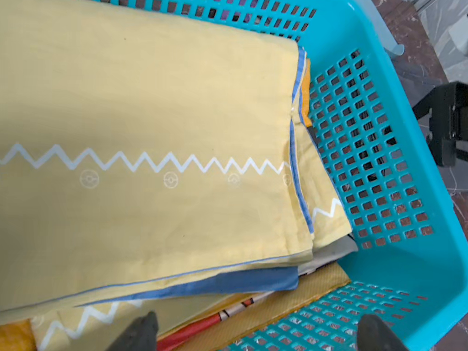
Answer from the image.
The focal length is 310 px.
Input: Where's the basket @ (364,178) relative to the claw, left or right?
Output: Right.
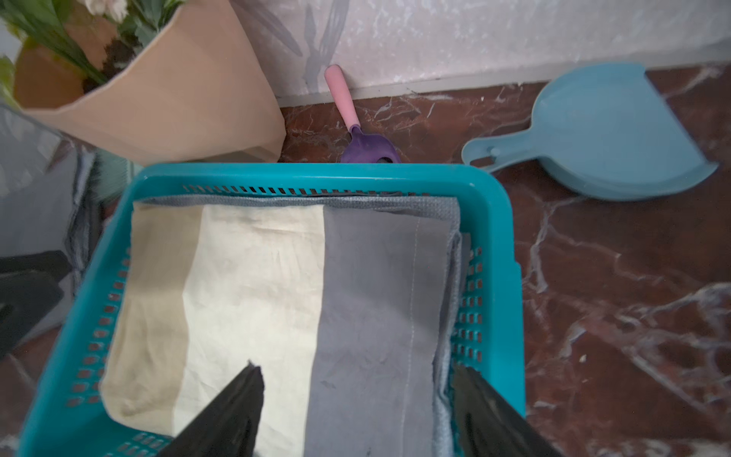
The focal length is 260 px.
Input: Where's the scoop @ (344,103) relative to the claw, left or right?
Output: Left.
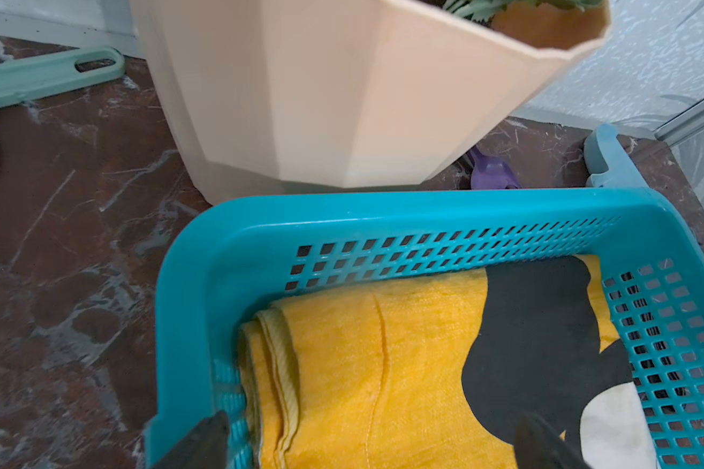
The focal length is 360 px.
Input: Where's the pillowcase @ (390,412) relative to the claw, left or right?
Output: Right.
